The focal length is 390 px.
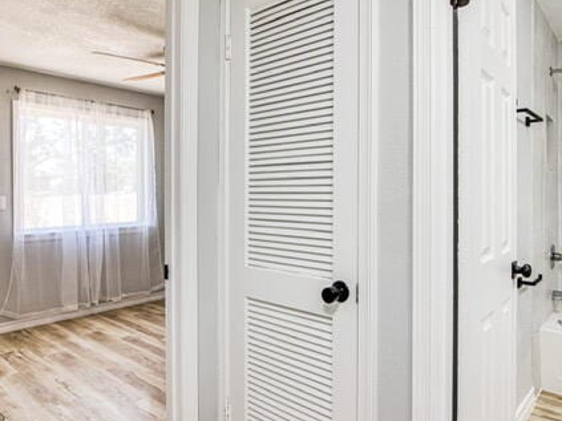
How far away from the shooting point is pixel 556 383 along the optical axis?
2.35 meters

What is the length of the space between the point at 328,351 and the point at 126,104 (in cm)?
422

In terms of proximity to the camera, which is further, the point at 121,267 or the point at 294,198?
the point at 121,267

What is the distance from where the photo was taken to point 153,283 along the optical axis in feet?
16.3

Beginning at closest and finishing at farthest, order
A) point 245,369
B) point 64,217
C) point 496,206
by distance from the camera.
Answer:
point 496,206
point 245,369
point 64,217

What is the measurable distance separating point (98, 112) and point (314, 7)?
3700mm

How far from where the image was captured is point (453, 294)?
3.51 feet

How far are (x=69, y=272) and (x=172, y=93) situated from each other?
3368mm

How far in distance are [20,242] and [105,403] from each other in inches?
84.1

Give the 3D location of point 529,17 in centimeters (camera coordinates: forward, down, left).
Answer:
(202, -108, -139)

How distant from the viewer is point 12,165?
4011 mm

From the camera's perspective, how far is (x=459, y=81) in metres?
1.04

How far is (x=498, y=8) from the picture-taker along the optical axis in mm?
1302

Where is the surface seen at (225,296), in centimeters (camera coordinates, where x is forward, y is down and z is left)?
(170, 36, 22)

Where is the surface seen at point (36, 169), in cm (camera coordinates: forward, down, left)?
(412, -40, 232)

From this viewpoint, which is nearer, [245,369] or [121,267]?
[245,369]

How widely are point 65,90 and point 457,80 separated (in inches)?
169

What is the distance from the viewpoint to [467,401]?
1055 millimetres

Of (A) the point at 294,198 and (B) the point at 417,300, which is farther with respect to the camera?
(A) the point at 294,198

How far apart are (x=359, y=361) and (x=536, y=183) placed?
1.69 m

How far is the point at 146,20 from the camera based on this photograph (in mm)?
2786

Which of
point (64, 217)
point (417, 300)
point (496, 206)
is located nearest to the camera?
point (417, 300)

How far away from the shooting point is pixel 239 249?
1.64 meters
